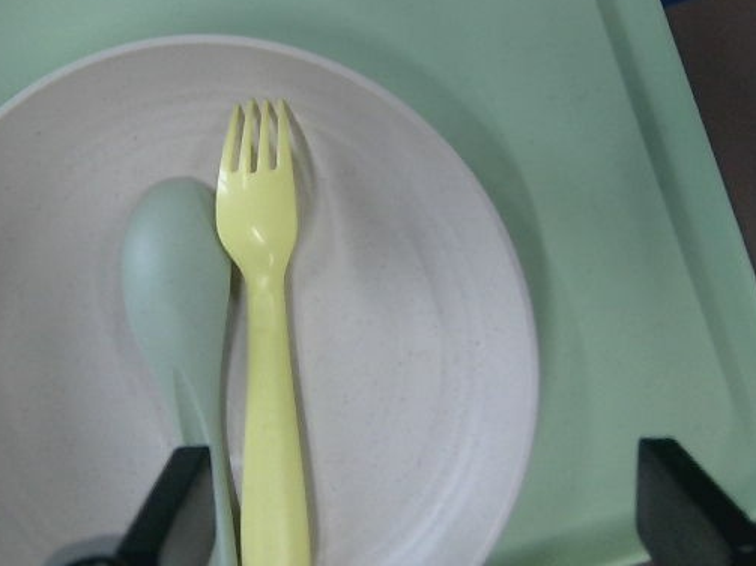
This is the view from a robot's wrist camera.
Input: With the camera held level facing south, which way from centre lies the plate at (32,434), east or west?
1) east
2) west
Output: 1) east
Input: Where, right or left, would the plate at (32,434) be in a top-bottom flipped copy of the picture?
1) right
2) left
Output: 2) left
